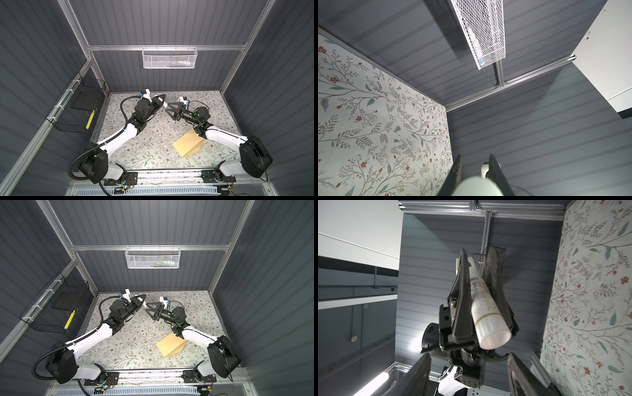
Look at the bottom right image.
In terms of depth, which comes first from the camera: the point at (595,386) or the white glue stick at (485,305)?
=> The white glue stick at (485,305) is closer.
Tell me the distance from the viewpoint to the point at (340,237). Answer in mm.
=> Looks like 1239 millimeters.
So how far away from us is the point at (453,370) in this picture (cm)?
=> Maybe 29.0 centimeters.
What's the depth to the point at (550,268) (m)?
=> Maybe 0.612 meters.
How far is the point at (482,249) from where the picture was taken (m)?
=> Close to 0.652 meters.
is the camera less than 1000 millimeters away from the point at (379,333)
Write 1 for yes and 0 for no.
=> 0
